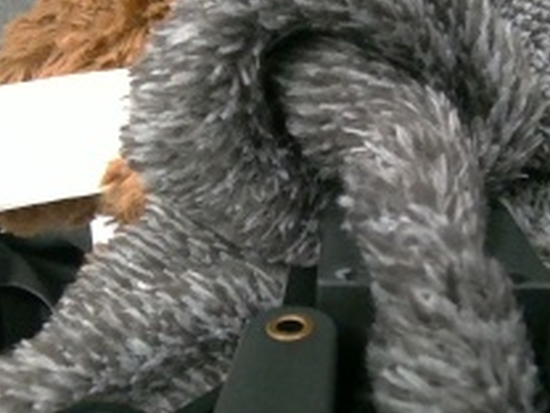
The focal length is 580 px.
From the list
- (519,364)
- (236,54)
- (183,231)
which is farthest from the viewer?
(183,231)

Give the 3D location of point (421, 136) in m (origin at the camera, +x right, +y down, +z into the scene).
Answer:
(0.022, -0.010, 0.082)

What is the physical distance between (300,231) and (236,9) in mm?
40

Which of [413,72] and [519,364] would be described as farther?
[413,72]

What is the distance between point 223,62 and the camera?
88mm

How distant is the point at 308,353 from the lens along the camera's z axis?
0.067 meters

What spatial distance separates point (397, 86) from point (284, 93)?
18 mm

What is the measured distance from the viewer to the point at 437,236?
7.4 cm

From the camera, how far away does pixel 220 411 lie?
0.060 meters

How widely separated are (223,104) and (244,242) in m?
0.027

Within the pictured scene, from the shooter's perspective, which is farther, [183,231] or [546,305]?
[183,231]

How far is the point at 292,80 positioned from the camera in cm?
9.0

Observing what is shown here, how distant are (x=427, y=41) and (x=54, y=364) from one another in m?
0.076

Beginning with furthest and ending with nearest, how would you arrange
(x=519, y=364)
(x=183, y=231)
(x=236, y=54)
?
1. (x=183, y=231)
2. (x=236, y=54)
3. (x=519, y=364)

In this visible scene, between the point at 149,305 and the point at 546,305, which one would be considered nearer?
the point at 546,305

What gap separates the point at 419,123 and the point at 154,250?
0.187 feet

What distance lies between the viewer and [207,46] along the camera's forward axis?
8.8 centimetres

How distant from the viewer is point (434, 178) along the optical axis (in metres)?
0.079

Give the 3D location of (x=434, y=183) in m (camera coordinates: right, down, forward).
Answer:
(0.023, -0.003, 0.078)

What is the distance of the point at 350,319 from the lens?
0.079 m

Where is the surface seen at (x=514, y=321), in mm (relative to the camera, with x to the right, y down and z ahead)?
(30, 15, 70)

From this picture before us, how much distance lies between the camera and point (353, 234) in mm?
86

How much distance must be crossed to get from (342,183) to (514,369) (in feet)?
0.126
